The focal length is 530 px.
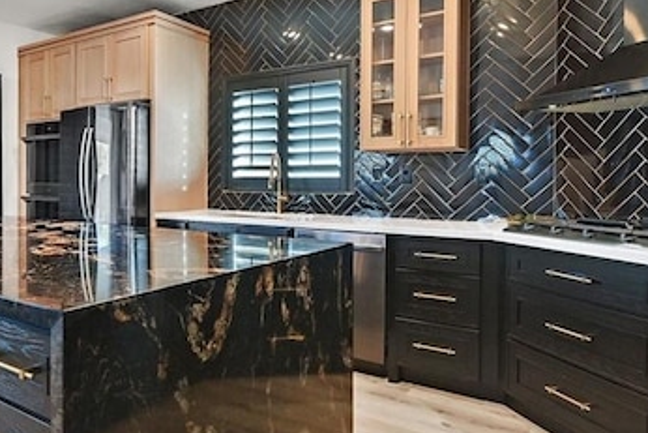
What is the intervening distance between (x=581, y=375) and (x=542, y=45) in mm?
1845

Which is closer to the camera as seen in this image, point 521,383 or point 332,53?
point 521,383

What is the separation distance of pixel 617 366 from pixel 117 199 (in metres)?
3.18

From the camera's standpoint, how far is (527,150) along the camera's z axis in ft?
10.8

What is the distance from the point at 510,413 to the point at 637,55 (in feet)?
5.65

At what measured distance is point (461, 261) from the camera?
2863 millimetres

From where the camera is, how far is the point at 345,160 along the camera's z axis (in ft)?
12.5

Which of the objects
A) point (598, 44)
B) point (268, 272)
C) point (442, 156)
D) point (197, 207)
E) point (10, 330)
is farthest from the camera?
point (197, 207)

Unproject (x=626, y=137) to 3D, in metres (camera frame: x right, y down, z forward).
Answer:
(1.46, -0.40, 2.85)

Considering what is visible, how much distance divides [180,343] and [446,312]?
1.98 meters

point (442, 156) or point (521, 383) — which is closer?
point (521, 383)

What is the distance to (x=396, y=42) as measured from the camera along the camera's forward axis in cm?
331

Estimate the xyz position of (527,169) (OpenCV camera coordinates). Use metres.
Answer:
(1.15, -0.28, 3.29)

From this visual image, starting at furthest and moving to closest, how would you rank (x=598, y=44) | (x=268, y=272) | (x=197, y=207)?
(x=197, y=207) > (x=598, y=44) > (x=268, y=272)

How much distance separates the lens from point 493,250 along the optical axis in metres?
2.79

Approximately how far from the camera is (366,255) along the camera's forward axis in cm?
307

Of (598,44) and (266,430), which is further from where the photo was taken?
(598,44)

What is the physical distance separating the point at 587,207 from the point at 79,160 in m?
3.44

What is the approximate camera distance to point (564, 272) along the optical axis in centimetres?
241

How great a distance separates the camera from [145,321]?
1.08 m

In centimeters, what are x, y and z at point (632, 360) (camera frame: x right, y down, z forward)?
(110, 52, 217)

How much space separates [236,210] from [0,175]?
2281mm

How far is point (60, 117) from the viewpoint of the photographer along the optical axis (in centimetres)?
416
